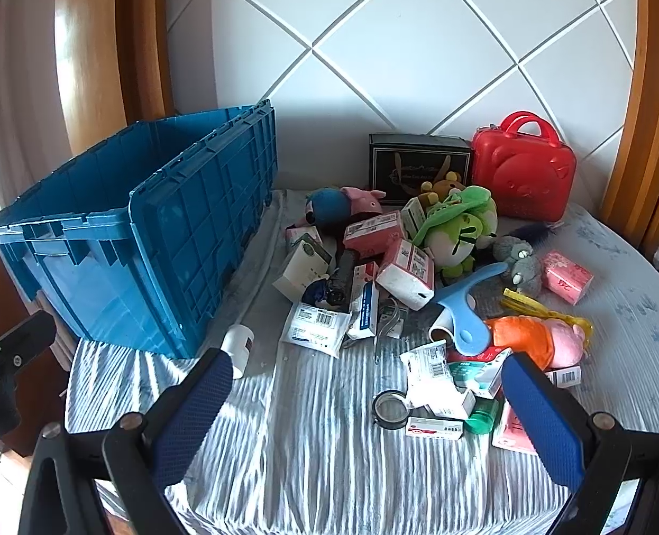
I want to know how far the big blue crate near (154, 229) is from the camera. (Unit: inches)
12.5 in
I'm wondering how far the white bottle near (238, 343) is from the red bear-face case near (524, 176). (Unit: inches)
29.9 in
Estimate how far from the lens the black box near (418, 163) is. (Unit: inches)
31.3 in
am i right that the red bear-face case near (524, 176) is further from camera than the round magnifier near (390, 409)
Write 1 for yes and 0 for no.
1
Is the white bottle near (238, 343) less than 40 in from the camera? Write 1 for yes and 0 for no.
1
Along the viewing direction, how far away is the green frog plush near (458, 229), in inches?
21.5 in
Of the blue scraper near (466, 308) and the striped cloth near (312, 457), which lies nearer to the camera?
the striped cloth
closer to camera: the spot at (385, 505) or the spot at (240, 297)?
the spot at (385, 505)
